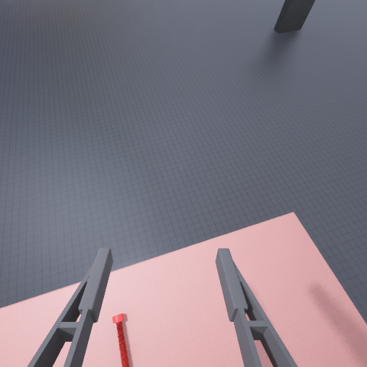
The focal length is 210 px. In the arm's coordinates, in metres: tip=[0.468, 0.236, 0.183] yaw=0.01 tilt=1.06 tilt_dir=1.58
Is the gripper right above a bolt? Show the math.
Bolt: at (121, 339)
Going straight down, the gripper lands at: (165, 281)
Gap right in the picture: about -0.058 m
Gap up in the picture: about -0.070 m
Picture right, in the arm's axes = (cos(yaw), sin(yaw)) = (cos(0.01), sin(0.01)) = (1.000, 0.010)
Picture up, in the arm's axes = (-sin(yaw), cos(yaw)) = (-0.010, 1.000)
Move = gap right * picture right + gap up * picture up = -0.058 * (1.000, 0.010) + (-0.070) * (-0.010, 1.000) = (-0.057, -0.071) m
New position = tip + move = (0.468, 0.236) + (-0.057, -0.071) = (0.411, 0.165) m
Distance to move = sqrt((-0.057)^2 + (-0.071)^2) = 0.091 m
Lined up (within 0.02 m)? 0.091 >= 0.02, so no
